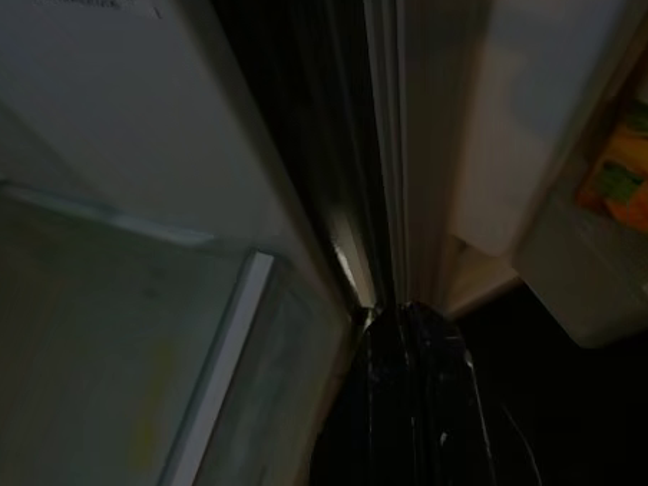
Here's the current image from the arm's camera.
the surface at column 416, row 339 observed depth	9.0 cm
distance from camera to the surface at column 419, row 341	9.0 cm
direct distance the surface at column 419, row 341–the surface at column 149, row 39	14.7 cm
real distance the surface at column 273, row 320 to the surface at column 409, row 218	16.7 cm
